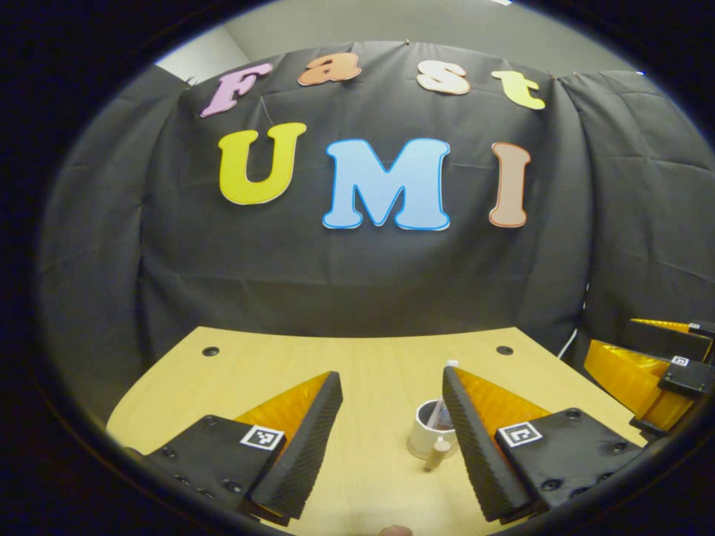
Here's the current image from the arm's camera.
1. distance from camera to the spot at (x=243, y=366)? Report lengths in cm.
55.0 centimetres
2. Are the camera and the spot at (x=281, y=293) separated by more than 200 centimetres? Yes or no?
No
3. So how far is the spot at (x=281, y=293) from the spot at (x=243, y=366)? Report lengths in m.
0.291 metres
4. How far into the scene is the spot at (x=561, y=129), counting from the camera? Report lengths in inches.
16.5 inches
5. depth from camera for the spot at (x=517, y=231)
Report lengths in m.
0.661 metres
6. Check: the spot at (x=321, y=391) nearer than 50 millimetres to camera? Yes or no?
No
